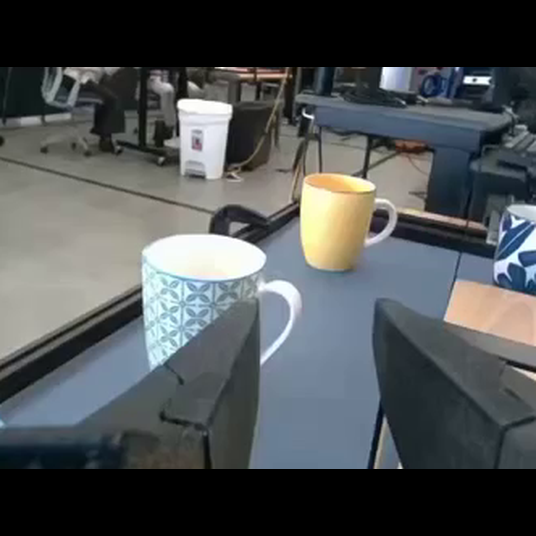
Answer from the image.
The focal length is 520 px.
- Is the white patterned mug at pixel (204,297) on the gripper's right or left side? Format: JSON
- {"estimate": "left"}
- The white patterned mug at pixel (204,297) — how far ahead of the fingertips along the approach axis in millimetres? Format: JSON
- {"estimate_mm": 186}
